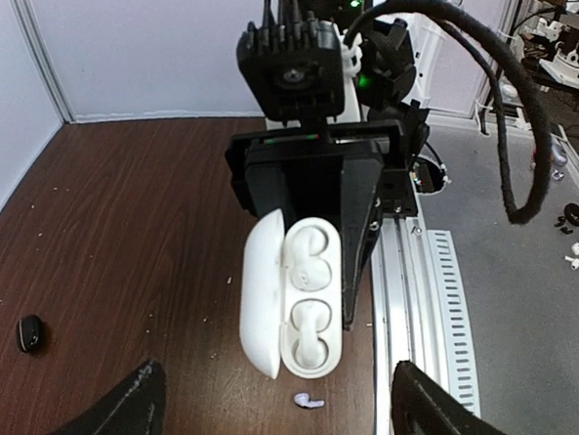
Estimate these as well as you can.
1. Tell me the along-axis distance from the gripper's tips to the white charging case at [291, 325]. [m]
0.030 m
